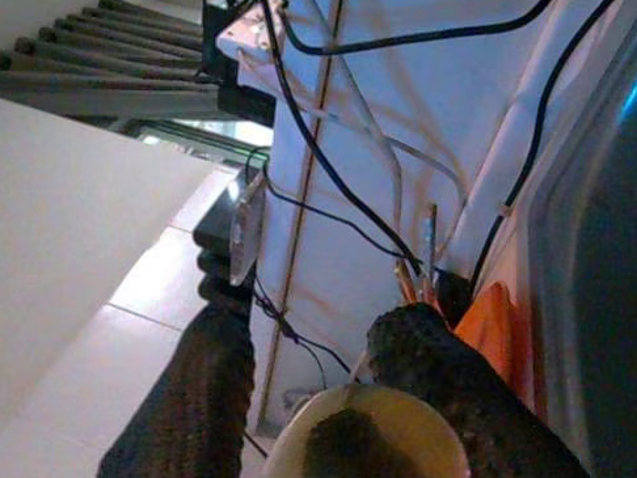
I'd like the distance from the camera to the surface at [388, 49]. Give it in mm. Depth: 443 millimeters.
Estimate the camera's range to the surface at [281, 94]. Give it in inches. The depth is 18.4 inches.
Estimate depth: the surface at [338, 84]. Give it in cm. It's about 47.3 centimeters away.
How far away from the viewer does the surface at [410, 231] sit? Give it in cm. 55.6 centimeters, roughly.
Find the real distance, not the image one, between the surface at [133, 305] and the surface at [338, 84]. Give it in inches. They're about 28.4 inches apart.
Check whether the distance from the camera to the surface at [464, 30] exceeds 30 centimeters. Yes
